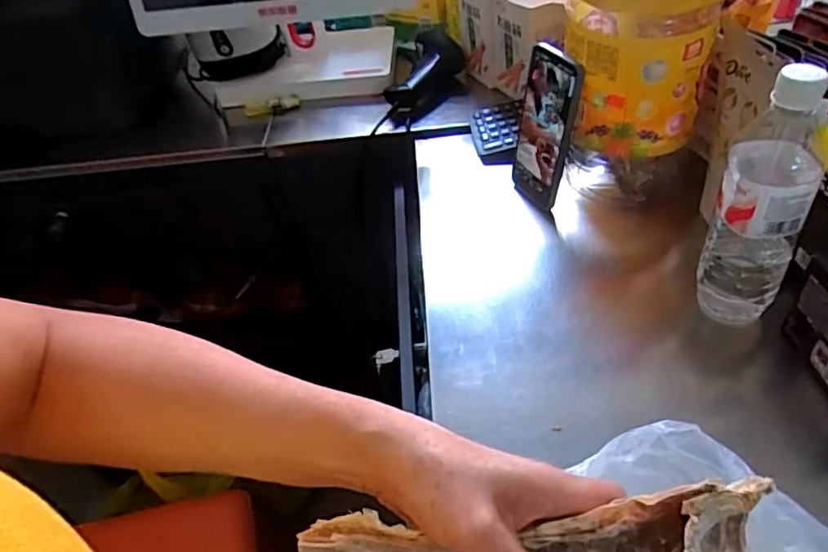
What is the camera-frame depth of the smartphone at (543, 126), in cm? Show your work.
Edges: (559, 49), (531, 203)
Physical size across the view ≈ 16.3 cm
Size in pixels = √((559 − 531)² + (203 − 49)²) = 157 px
Focal length ≈ 590 px
Distance from the camera = focal length × physical size ÷ size in pixels = 590 × 16.3 ÷ 157 = 61.3 cm
